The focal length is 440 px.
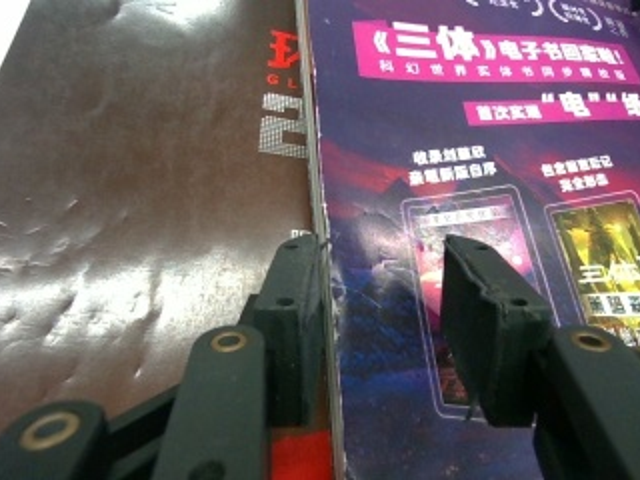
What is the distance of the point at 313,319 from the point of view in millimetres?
78

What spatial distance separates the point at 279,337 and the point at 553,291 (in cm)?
7.3

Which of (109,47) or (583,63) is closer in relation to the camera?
(109,47)

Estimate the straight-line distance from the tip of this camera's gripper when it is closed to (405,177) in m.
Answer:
0.028

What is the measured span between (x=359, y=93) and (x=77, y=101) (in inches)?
3.05

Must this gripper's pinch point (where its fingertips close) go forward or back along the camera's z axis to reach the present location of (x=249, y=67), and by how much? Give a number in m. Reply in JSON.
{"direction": "forward", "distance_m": 0.024}

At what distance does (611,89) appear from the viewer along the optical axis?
0.528 ft

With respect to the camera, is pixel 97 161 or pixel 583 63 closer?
pixel 97 161

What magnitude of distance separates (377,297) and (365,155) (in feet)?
0.135

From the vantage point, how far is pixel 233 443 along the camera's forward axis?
49 millimetres

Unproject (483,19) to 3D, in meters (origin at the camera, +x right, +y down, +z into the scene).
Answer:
(0.063, -0.085, 0.162)

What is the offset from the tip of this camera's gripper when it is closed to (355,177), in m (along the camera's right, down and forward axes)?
(-0.007, -0.025, 0.005)

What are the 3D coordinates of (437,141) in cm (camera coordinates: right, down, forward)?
(3.6, -3.0, 13.0)

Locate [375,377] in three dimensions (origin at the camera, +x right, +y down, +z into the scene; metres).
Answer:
(0.013, 0.031, 0.098)

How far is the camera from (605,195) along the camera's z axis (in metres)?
0.136

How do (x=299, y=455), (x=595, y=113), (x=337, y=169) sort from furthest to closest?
(x=595, y=113), (x=337, y=169), (x=299, y=455)

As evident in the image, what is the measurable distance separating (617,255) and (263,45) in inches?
5.11

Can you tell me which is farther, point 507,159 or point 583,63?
point 583,63

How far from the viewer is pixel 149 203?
11.1 centimetres

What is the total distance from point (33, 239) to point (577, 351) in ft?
0.364

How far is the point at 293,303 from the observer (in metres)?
0.072

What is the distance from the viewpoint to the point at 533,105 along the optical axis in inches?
5.78

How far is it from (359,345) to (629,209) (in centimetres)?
10.5

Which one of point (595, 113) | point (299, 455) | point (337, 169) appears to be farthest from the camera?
point (595, 113)

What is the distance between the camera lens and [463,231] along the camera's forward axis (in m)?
0.113

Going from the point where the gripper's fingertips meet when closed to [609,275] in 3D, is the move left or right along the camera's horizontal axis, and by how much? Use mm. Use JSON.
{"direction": "right", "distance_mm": 69}

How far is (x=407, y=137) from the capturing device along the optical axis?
12.8cm
